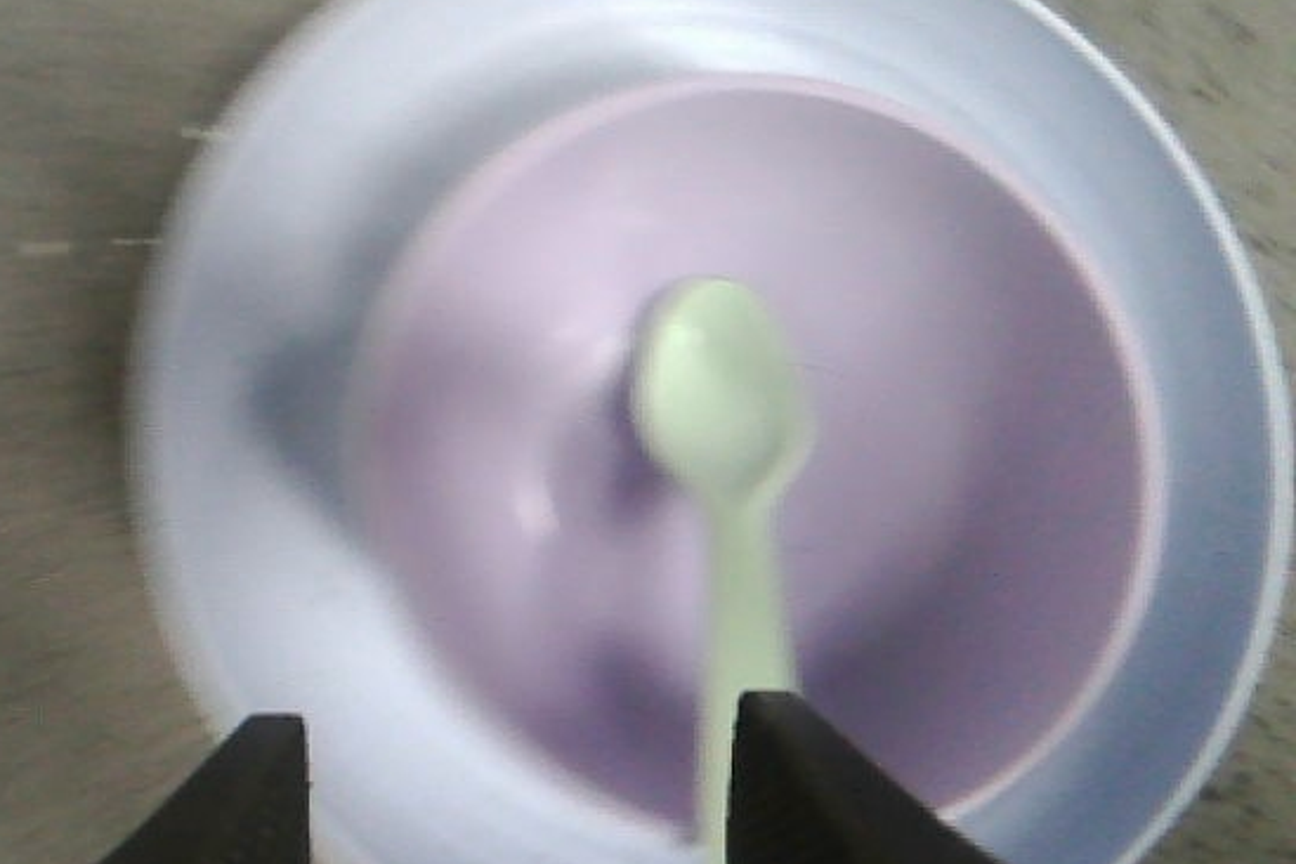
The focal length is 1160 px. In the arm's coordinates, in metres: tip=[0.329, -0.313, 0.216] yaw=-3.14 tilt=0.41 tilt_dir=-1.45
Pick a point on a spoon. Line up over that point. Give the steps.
Spoon: pixel (721, 411)
Going straight down, the gripper lands at: (530, 650)
Offset right in the image ≈ 0.039 m
Offset up in the image ≈ 0.049 m
Image right, in the arm's axes = (cos(yaw), sin(yaw)) = (cos(-3.14), sin(-3.14)) = (-1.000, -0.002)
Image up, in the arm's axes = (-sin(yaw), cos(yaw)) = (0.002, -1.000)
Move = offset right * image right + offset up * image up = 0.039 * (-1.000, -0.002) + 0.049 * (0.002, -1.000) = (-0.039, -0.049) m
Target = tip + move = (0.329, -0.313) + (-0.039, -0.049) = (0.290, -0.362) m
Distance to move = sqrt((-0.039)^2 + (-0.049)^2) = 0.063 m
Lined up before moving (within 0.02 m)? 0.063 >= 0.02, so no
